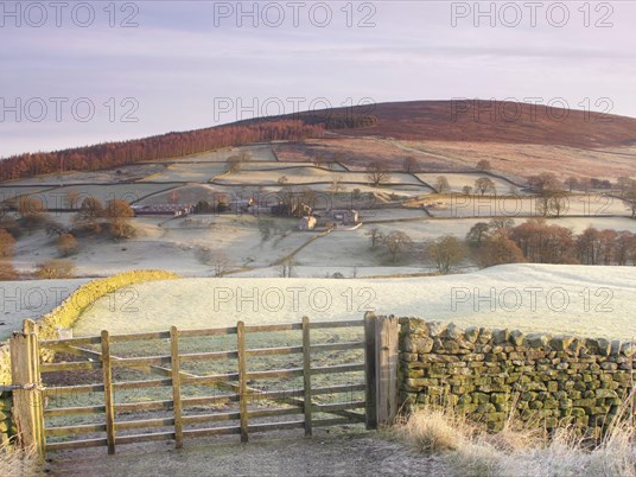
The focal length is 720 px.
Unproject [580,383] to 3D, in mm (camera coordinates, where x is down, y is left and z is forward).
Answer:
(2517, -4550, 12458)

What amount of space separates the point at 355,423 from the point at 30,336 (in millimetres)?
5155

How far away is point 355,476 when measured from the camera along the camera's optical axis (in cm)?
978

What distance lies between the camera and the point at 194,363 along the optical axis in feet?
62.7

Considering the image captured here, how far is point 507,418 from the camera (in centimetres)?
1218

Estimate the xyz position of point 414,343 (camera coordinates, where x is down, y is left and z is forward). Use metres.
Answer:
(1.68, -1.55, 11.59)

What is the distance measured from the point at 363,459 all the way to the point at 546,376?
3.89 m

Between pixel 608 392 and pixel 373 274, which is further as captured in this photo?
pixel 373 274

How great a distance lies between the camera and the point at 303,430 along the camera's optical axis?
40.0 ft

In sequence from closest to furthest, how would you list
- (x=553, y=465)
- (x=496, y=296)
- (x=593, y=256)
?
(x=553, y=465) → (x=496, y=296) → (x=593, y=256)

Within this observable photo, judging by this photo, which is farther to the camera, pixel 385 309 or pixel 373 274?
pixel 373 274

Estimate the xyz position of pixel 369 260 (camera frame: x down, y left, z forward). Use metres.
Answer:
(2.05, -4.81, 67.37)

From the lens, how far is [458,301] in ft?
101

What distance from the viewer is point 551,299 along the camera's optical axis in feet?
104

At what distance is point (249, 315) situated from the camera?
2845cm

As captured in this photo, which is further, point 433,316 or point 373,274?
point 373,274

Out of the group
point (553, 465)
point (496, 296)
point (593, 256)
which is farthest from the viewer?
point (593, 256)

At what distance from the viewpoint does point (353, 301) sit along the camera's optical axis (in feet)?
103

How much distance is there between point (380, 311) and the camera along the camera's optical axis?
28.9m

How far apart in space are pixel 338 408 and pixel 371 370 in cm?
81

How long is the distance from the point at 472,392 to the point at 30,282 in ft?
110

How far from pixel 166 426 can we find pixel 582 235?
221 ft

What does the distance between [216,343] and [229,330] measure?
418 inches
